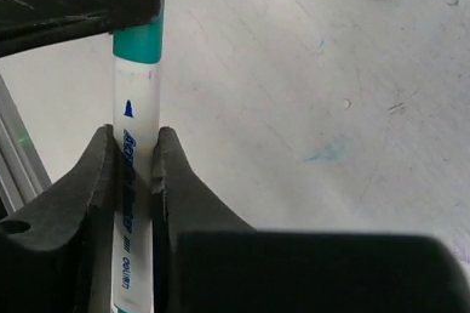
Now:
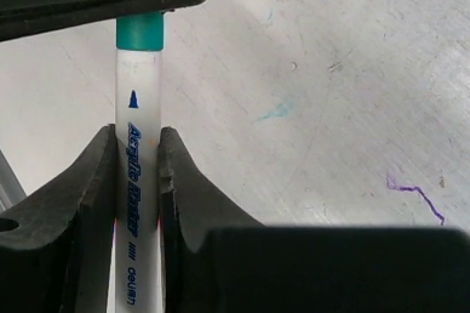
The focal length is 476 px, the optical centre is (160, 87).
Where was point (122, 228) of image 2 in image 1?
moved
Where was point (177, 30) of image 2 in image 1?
[218, 53]
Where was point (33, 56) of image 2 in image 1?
[73, 69]
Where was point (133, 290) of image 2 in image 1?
moved
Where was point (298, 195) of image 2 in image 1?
hidden
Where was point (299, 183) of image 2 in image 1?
hidden
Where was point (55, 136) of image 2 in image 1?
hidden
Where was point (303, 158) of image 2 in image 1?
[354, 209]
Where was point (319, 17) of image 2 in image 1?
[379, 49]
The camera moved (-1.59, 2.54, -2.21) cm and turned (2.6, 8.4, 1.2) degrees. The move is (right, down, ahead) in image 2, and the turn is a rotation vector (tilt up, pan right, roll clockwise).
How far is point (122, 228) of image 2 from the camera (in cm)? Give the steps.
Same point in image 1: it moved, so can't triangulate
Estimated depth ≈ 13.2 cm
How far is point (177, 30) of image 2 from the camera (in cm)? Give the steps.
Same point in image 1: (218, 53)
Lens distortion: small
With the camera's turn undone = (218, 53) rotated by (-2.6, -8.4, -1.2) degrees = (147, 74)
Disparity in y = 74 − 30 = 44 px
Pixels from centre = 74 − 87 = -13 px
Depth = (focal length × move down − pixels from centre × move ahead) ÷ disparity = (476 × 2.54 − (-13) × (-2.21)) ÷ 44 = (1209.04 − 28.73) ÷ 44 = 1180.31 ÷ 44 = 26.8 cm
